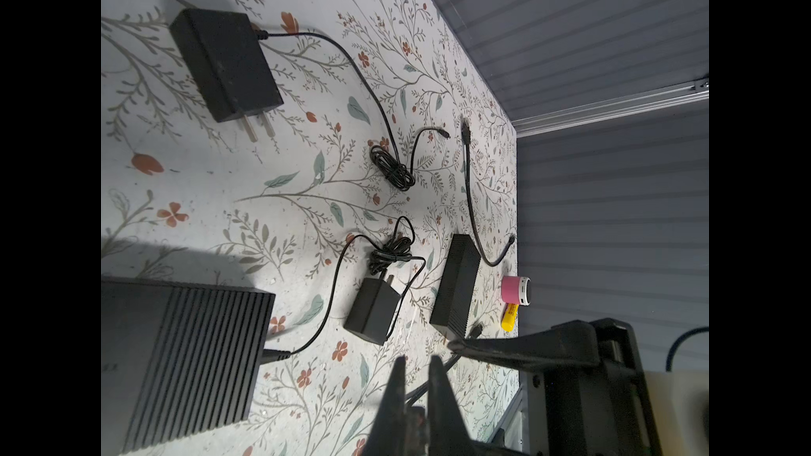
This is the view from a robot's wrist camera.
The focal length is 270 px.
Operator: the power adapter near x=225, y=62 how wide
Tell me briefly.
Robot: That'd be about 1.6 inches.
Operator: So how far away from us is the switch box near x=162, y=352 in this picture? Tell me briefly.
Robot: Looks like 4.8 inches.
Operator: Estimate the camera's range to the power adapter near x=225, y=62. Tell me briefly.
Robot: Depth: 5.8 inches.
